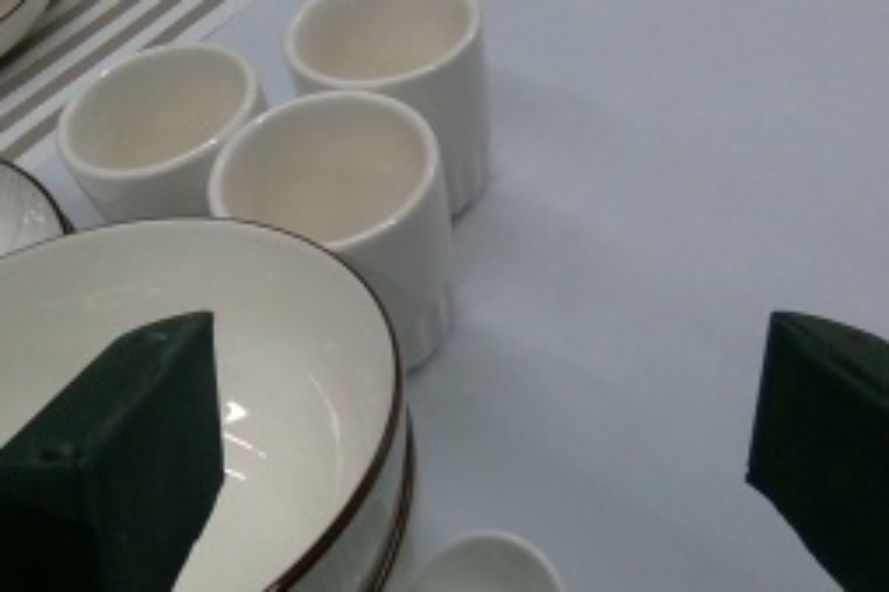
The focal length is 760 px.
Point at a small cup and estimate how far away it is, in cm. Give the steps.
Location: (327, 176)
Edges: (260, 118), (446, 267)
Size in the image = √((446 - 260)² + (267 - 118)²) = 238 px
True size ≈ 6.9 cm
Distance from the camera = focal length · true size / size in the image = 760 · 6.9 / 238 = 22.0 cm
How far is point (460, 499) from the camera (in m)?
0.217
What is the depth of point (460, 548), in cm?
18.6
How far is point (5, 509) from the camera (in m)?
0.066
